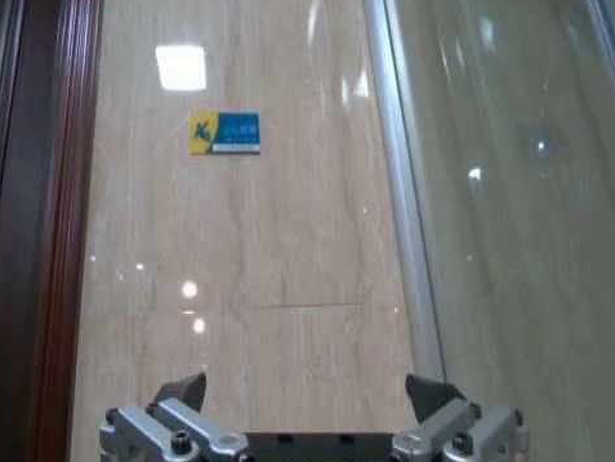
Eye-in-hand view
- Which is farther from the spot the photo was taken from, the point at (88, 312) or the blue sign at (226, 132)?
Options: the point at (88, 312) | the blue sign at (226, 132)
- the blue sign at (226, 132)
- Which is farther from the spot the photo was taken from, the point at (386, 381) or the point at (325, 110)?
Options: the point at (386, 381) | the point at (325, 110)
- the point at (325, 110)
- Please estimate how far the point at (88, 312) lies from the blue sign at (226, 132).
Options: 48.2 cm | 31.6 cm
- 31.6 cm
